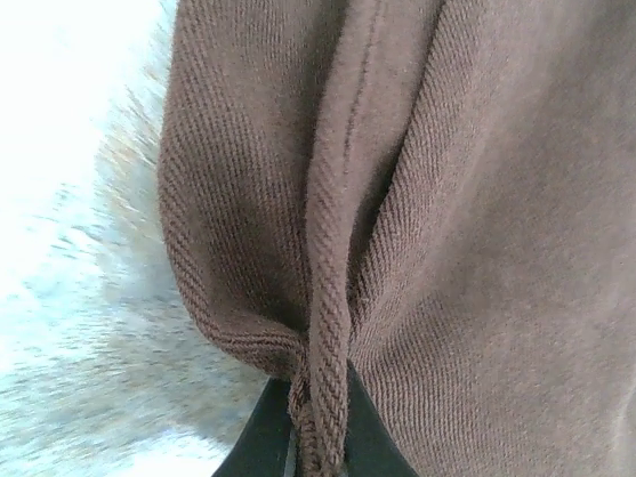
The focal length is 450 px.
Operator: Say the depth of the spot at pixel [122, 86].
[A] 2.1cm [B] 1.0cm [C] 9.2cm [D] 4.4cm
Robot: [C] 9.2cm
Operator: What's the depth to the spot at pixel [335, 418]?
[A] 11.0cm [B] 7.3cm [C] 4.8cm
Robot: [B] 7.3cm
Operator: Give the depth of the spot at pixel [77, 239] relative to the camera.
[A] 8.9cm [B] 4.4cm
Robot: [A] 8.9cm
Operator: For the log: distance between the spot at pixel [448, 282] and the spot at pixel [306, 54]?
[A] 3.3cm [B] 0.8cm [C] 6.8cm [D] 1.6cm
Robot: [C] 6.8cm
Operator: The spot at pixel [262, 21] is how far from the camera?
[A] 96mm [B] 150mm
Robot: [A] 96mm
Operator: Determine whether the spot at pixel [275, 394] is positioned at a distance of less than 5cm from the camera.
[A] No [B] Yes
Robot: [A] No
